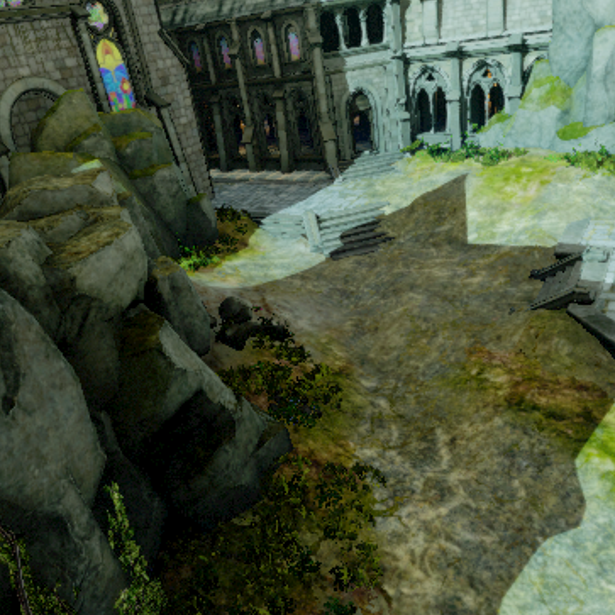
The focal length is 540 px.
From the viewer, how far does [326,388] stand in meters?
16.1

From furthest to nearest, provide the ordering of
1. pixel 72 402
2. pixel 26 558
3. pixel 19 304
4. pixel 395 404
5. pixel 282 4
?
pixel 282 4
pixel 395 404
pixel 72 402
pixel 19 304
pixel 26 558

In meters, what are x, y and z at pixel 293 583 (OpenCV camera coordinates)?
(-0.28, 5.45, 11.05)

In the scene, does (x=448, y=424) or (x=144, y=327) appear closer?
(x=144, y=327)

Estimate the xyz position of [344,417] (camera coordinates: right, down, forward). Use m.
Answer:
(1.01, 3.00, 15.13)

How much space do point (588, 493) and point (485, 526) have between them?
235 centimetres

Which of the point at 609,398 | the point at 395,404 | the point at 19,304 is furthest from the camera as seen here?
the point at 395,404

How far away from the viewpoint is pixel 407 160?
104 ft

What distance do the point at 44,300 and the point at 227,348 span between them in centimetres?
796

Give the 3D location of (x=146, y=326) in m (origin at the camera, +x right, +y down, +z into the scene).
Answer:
(-3.40, 0.37, 11.40)

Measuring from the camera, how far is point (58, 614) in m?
8.00

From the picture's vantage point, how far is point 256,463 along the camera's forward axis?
41.2ft

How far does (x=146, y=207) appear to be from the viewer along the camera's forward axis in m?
21.8

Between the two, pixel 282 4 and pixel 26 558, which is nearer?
pixel 26 558

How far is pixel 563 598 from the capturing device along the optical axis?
10137 millimetres

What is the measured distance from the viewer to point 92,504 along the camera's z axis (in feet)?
30.7

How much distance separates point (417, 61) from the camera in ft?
99.0

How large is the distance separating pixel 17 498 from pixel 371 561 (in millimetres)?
6852

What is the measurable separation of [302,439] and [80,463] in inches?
247

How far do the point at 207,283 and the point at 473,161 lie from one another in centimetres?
1628

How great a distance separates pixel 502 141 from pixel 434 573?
80.3ft

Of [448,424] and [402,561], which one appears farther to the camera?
[448,424]

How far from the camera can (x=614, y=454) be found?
487 inches
